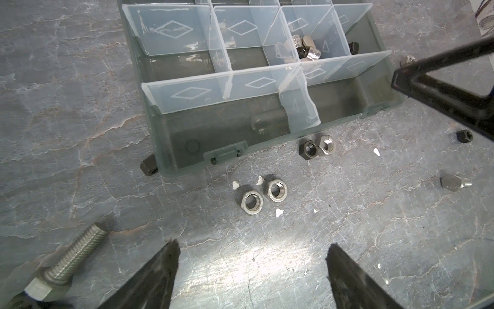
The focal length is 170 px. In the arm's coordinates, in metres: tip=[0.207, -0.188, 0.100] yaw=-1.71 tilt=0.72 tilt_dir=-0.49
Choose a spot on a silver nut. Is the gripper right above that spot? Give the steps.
Silver nut: at (253, 208)
Where the gripper would land: (224, 221)
Gap right in the image ≈ 0.030 m
Gap up in the image ≈ 0.012 m
Image right, in the arm's axes = (cos(yaw), sin(yaw)) = (cos(-1.71), sin(-1.71)) = (-0.139, -0.990)
Image up, in the arm's axes = (-sin(yaw), cos(yaw)) = (0.990, -0.139)
Move = gap right * image right + gap up * image up = 0.030 * (-0.139, -0.990) + 0.012 * (0.990, -0.139) = (0.008, -0.031) m
Target = tip + move = (0.207, -0.188) + (0.008, -0.031) = (0.215, -0.219) m
Distance to move = sqrt(0.008^2 + (-0.031)^2) = 0.032 m
Lined up (within 0.02 m)? 0.032 >= 0.02, so no
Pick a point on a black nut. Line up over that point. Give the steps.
Black nut: at (307, 149)
Where the gripper would land: (224, 221)
Gap right in the image ≈ 0.105 m
Gap up in the image ≈ 0.079 m
Image right, in the arm's axes = (cos(yaw), sin(yaw)) = (cos(-1.71), sin(-1.71)) = (-0.139, -0.990)
Image up, in the arm's axes = (-sin(yaw), cos(yaw)) = (0.990, -0.139)
Move = gap right * image right + gap up * image up = 0.105 * (-0.139, -0.990) + 0.079 * (0.990, -0.139) = (0.064, -0.115) m
Target = tip + move = (0.207, -0.188) + (0.064, -0.115) = (0.271, -0.303) m
Distance to move = sqrt(0.064^2 + (-0.115)^2) = 0.132 m
Lined up before the move (within 0.02 m)? 0.132 >= 0.02, so no
